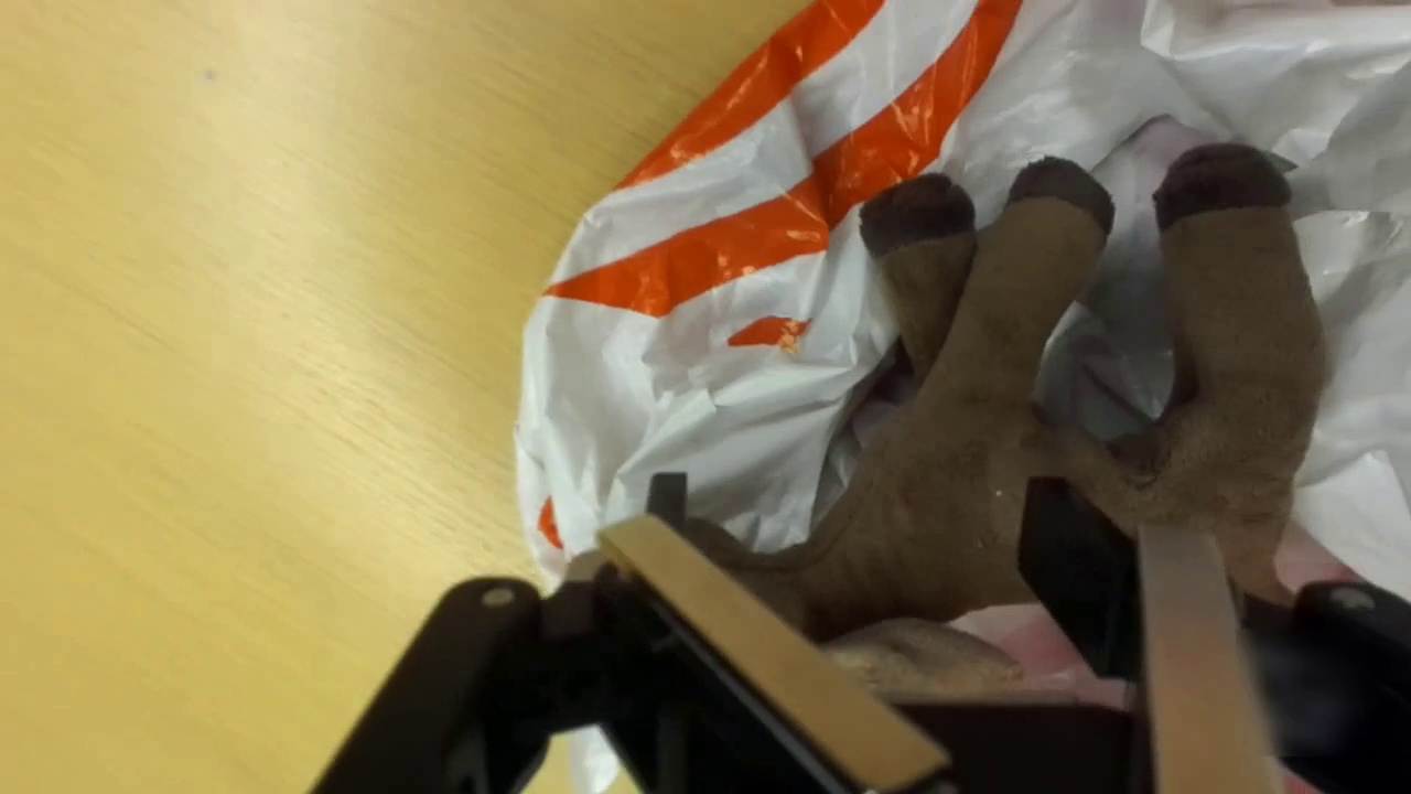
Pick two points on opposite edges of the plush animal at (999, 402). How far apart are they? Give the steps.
Actual size ≈ 9.8 cm
Edge pixels: (985, 228), (1017, 601)
Apparent size = sqrt((1017 - 985)^2 + (601 - 228)^2) = 374 px
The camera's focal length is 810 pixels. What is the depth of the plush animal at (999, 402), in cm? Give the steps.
Depth = focal length * actual size / apparent size = 810 * 9.8 / 374 = 21.2 cm
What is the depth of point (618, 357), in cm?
27.4
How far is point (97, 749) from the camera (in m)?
0.45
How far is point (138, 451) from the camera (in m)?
0.39
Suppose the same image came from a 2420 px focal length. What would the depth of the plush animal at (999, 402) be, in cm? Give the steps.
Depth = focal length * actual size / apparent size = 2420 * 9.8 / 374 = 63.4 cm
